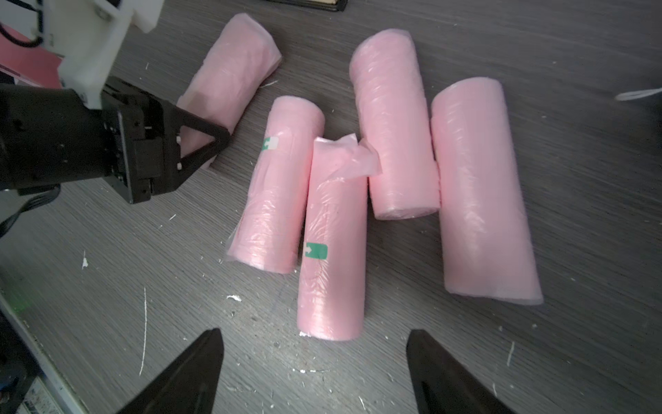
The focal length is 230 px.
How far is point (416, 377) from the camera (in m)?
0.087
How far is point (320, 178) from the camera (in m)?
0.174
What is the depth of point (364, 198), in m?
0.174
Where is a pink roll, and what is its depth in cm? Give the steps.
Pixel: (486, 237)
Edges: (454, 84), (495, 298)
Size in the image = √((495 - 454)² + (298 - 84)²) = 218 px
True size ≈ 13.5 cm
Distance = focal length · true size / size in the image = 230 · 13.5 / 218 = 14.2 cm
